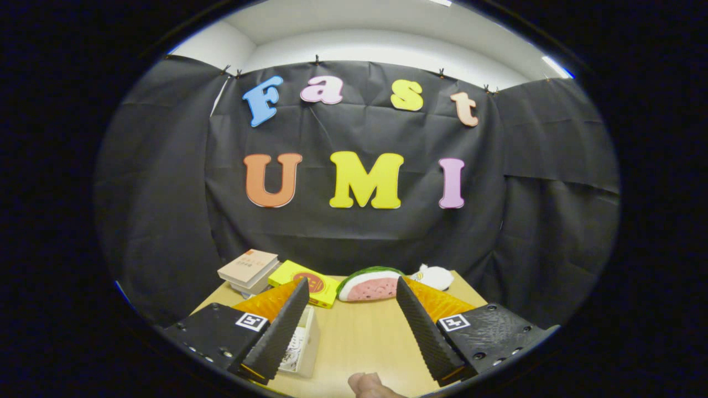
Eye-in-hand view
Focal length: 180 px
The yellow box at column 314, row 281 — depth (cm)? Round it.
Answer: 63 centimeters
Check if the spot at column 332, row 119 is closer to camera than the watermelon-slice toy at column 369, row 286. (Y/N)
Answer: N
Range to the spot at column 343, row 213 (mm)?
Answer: 857 millimeters
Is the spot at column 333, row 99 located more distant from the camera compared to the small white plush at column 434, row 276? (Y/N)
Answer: Y
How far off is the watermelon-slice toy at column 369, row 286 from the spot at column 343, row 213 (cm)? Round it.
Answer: 41 centimeters
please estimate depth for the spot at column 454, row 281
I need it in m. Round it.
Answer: 0.70 meters
